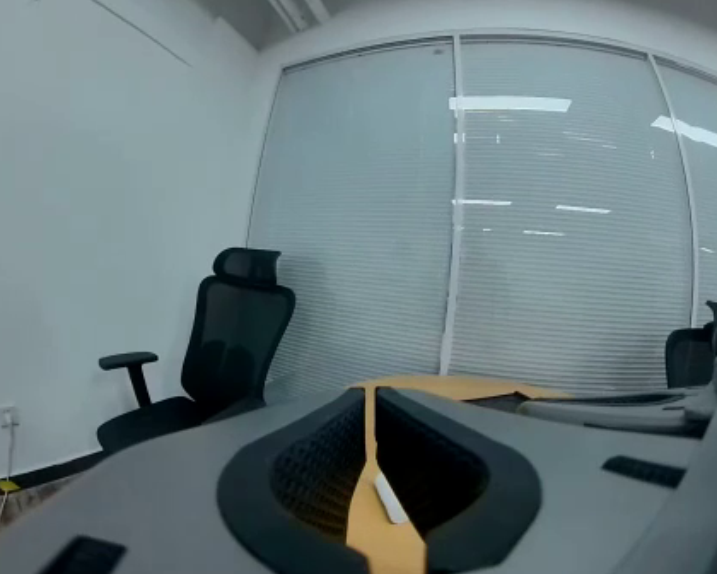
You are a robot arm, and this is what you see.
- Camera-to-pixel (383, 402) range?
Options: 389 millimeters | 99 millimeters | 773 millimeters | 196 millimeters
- 99 millimeters
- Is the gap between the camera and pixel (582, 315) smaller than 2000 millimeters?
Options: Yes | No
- Yes
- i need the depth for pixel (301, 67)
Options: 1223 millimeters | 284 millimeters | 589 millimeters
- 1223 millimeters
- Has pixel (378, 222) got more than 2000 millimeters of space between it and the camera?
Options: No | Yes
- No
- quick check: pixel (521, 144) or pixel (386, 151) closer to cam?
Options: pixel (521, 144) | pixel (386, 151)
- pixel (521, 144)
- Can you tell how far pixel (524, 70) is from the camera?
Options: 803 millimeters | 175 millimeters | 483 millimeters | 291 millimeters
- 803 millimeters
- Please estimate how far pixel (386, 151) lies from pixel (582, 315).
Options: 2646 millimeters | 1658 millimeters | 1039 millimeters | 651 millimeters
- 1039 millimeters
